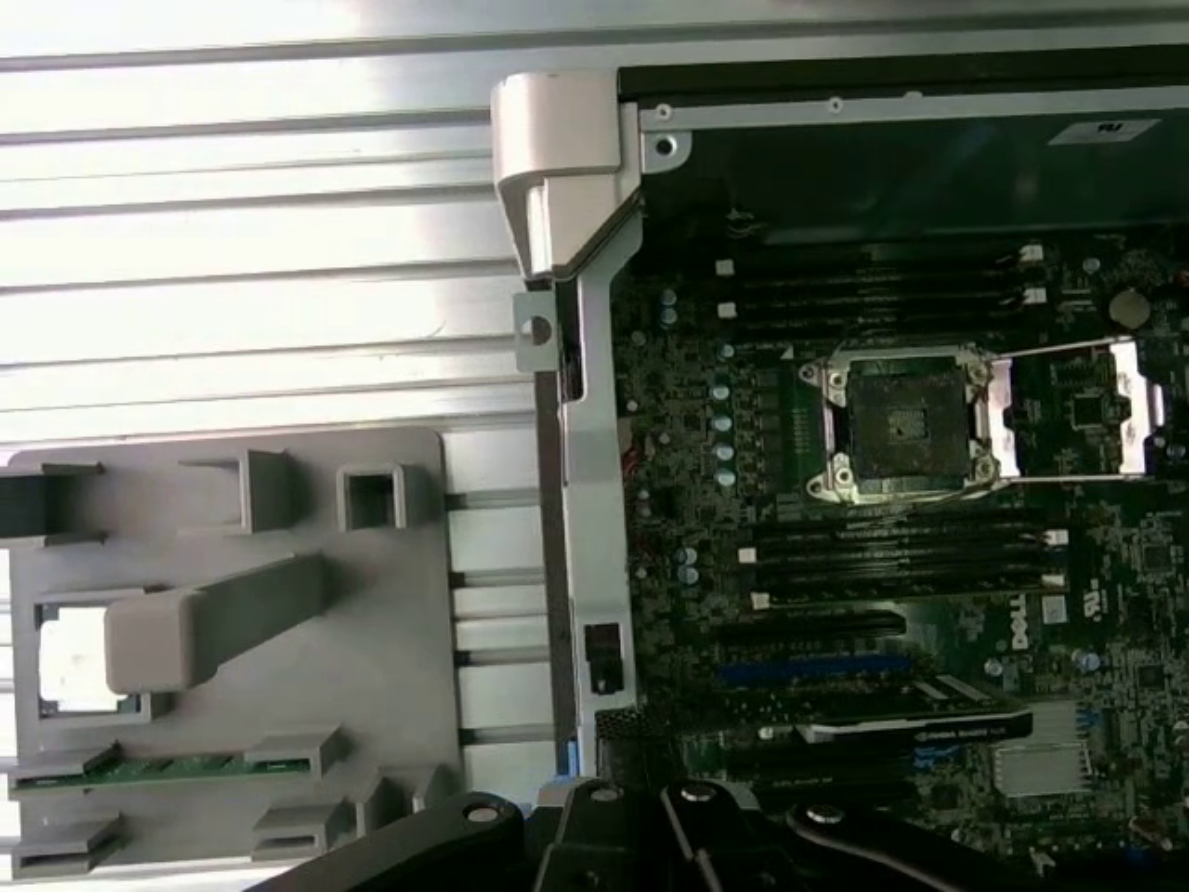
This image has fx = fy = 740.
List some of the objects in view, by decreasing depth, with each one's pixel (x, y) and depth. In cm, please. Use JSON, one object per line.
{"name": "gray plastic tray", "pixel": [376, 668], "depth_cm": 36.7}
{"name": "green computer motherboard", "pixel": [909, 524], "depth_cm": 35.6}
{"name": "silver heatsink", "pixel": [1056, 759], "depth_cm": 35.2}

